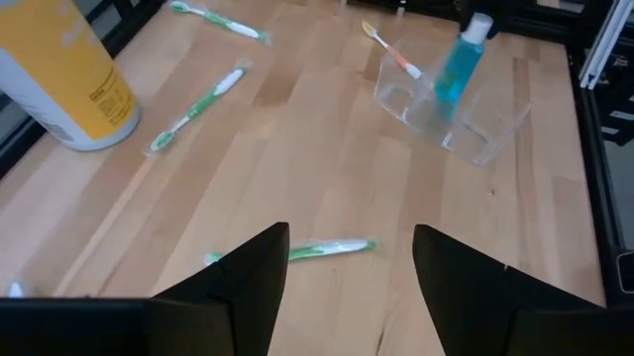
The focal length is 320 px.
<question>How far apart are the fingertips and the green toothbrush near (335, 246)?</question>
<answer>9.9 inches.</answer>
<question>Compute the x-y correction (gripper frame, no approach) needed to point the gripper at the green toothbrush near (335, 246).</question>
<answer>Right: 0.2 inches; down: 5.3 inches.</answer>
